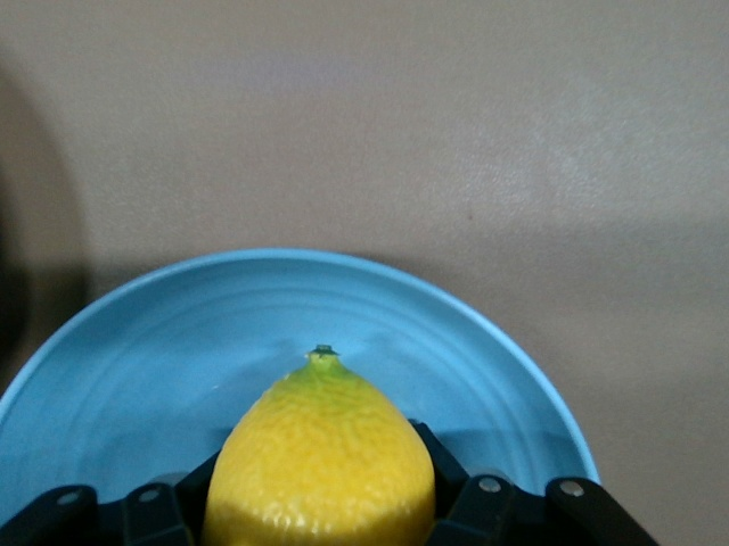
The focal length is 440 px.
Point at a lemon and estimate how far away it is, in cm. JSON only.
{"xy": [322, 465], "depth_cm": 9.7}
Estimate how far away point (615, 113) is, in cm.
14.7
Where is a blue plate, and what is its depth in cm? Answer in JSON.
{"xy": [138, 389], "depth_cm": 14.8}
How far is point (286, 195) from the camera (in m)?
0.152
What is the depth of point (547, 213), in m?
0.151
